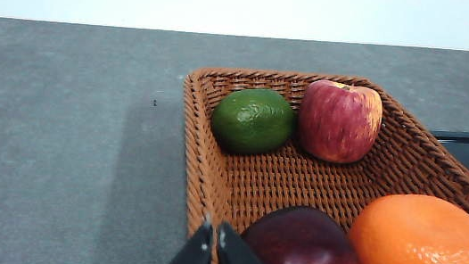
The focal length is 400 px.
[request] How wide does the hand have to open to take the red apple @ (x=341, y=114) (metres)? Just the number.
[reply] 0.067
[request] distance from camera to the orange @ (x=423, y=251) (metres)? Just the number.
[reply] 0.209
